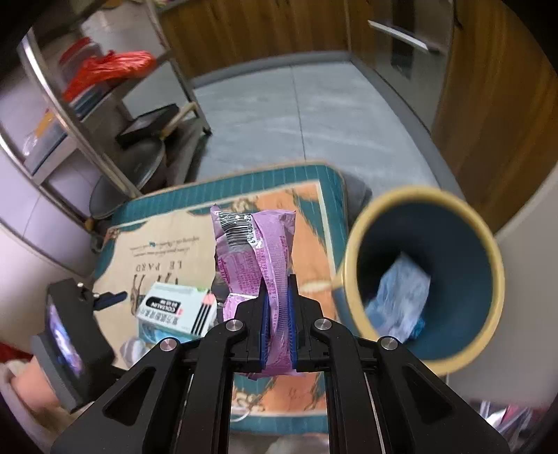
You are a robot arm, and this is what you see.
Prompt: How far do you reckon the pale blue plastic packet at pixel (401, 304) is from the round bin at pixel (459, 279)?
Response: 122 millimeters.

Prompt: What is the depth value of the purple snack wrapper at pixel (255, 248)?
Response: 112 millimeters.

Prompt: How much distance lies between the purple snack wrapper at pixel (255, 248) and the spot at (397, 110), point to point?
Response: 961 millimeters.

